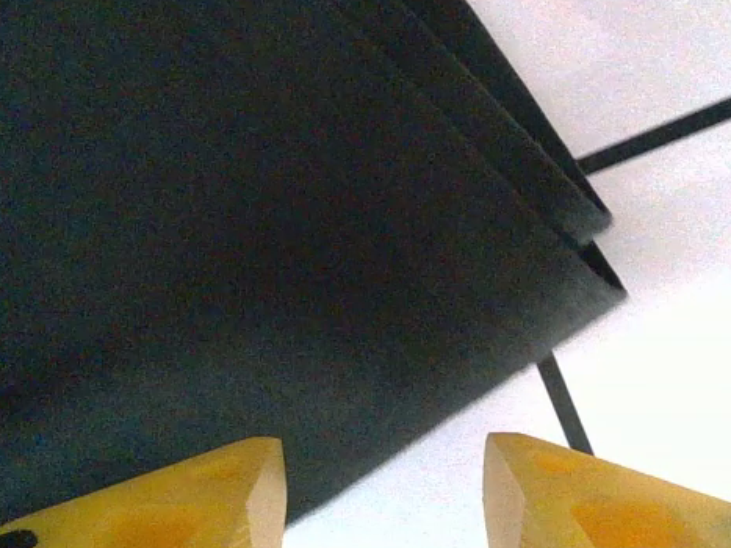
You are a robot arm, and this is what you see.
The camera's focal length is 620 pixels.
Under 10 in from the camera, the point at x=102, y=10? Yes
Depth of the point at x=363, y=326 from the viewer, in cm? 13.5 cm
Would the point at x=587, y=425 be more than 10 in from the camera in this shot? No
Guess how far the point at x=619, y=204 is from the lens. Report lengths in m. 0.117 m
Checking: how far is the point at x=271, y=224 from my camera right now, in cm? 13.6 cm
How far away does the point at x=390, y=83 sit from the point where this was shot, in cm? 12.1 cm
